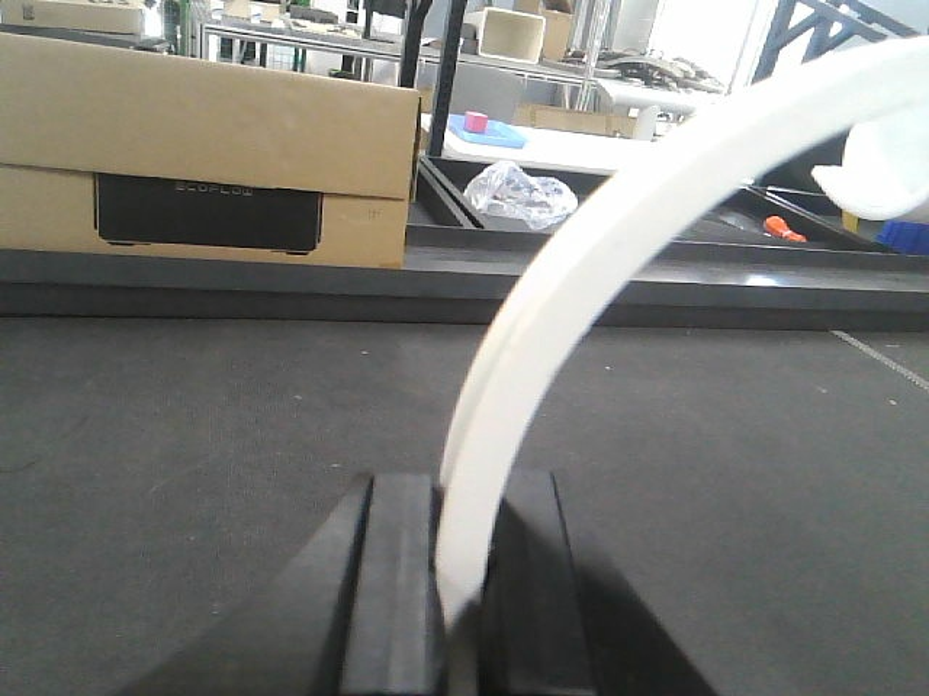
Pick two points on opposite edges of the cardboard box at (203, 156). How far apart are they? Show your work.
True span: about 21.5 cm
Edges: (197, 257), (210, 62)
Span in the image = sqrt((210 - 197)^2 + (257 - 62)^2) = 195 px
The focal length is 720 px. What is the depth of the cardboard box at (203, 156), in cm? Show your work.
Distance from the camera = focal length * true span / span in the image = 720 * 21.5 / 195 = 79.4 cm
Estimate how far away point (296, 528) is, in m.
0.574
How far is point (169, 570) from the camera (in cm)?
51.7
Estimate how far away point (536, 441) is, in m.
0.742
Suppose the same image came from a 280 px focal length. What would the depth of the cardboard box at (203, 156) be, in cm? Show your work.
Distance from the camera = focal length * true span / span in the image = 280 * 21.5 / 195 = 30.9 cm
